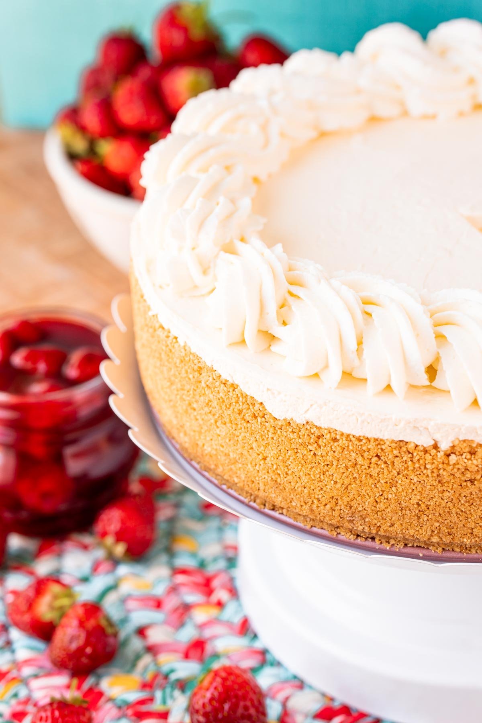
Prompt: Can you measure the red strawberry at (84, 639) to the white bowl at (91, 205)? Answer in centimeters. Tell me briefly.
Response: About 31.3 cm apart.

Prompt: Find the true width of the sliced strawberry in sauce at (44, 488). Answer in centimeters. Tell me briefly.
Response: About 2.6 cm across.

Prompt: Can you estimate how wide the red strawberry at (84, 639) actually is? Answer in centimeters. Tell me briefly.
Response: My estimate is 3.0 cm.

